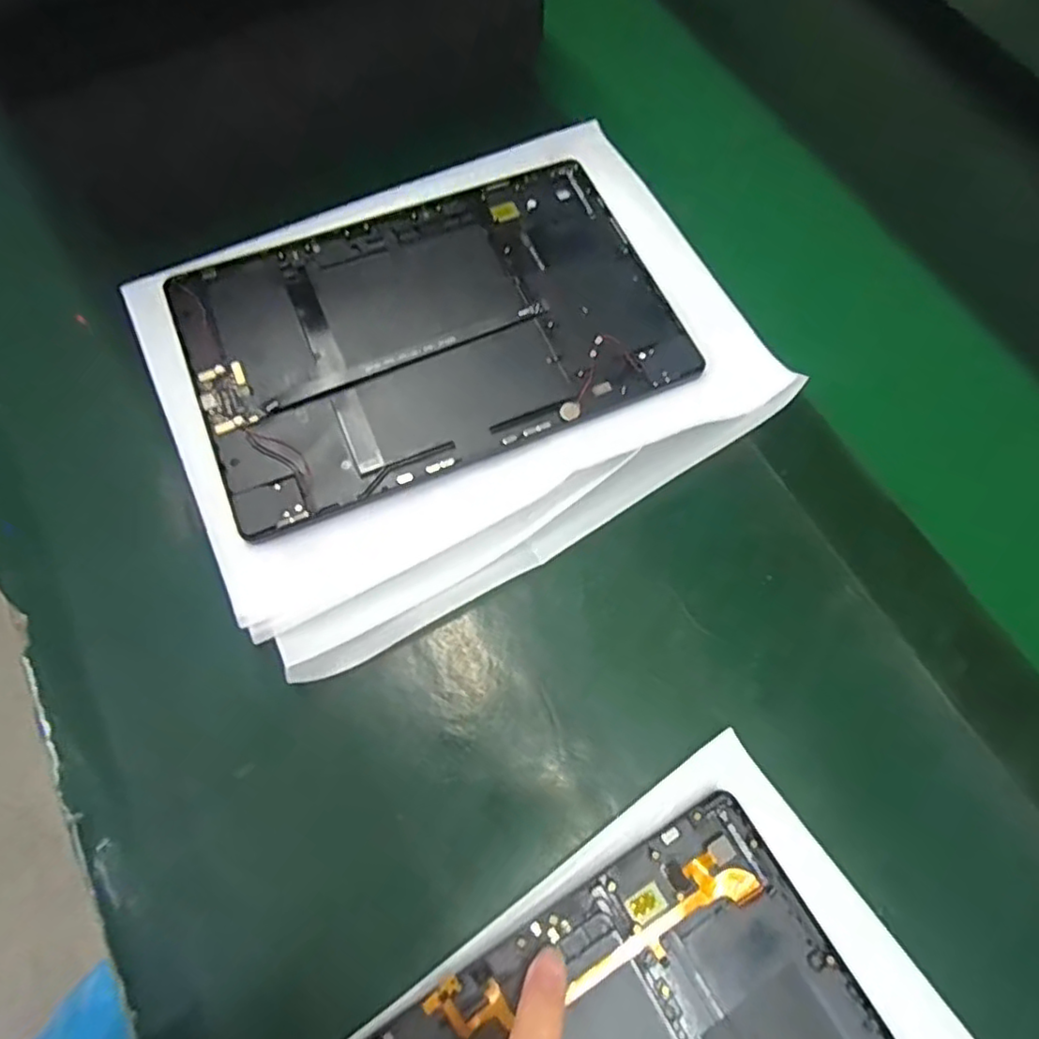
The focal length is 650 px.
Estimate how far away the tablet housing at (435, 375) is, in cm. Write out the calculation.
Opposite edges: (203, 419), (645, 266)
Physical span: about 23.8 cm
Apparent span = sqrt((645 - 203)^2 + (419 - 266)^2) = 468 px
Distance = focal length * physical span / apparent span = 650 * 23.8 / 468 = 33.1 cm
